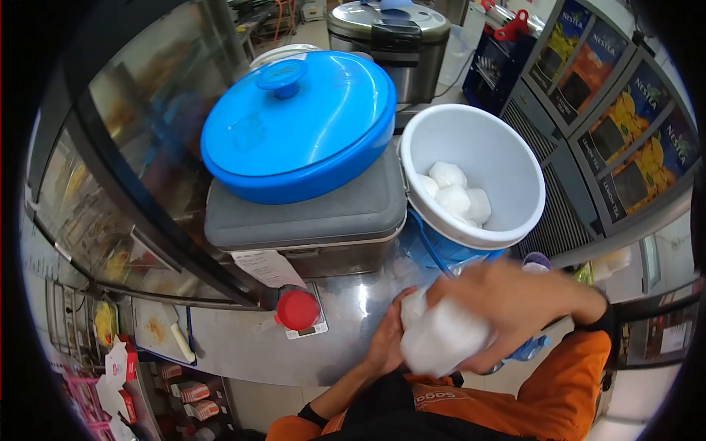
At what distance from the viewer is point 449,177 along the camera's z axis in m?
0.466

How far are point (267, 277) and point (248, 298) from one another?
4.12 inches

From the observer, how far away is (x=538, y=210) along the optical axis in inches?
10.68

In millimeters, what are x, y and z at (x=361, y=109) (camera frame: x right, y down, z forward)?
(-4, -116, 214)

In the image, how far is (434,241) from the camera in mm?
333

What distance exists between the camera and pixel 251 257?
0.809 feet

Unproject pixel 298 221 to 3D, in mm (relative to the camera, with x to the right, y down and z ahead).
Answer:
(-66, 0, 217)

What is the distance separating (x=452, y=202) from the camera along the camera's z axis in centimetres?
43.0

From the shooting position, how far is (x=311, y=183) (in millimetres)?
213

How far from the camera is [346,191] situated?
0.227 meters

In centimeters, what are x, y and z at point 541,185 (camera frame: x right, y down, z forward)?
(29.3, -6.0, 28.6)

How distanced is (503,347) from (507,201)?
13.99 inches

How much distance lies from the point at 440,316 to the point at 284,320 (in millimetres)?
399

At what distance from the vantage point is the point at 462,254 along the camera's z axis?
37.0cm

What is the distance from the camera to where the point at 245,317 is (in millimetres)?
483

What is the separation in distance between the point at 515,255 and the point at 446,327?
57.2cm
